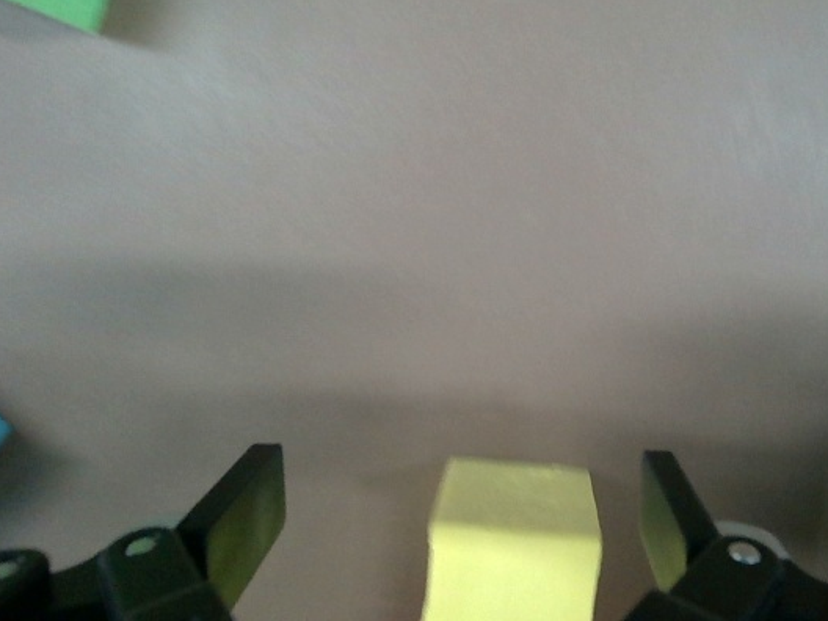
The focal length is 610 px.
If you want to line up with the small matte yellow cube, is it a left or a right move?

Confirmed: right.

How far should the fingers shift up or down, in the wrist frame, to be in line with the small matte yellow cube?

Roughly 4.1 cm down.

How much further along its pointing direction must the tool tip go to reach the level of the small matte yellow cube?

4.1 cm from the fingertips.

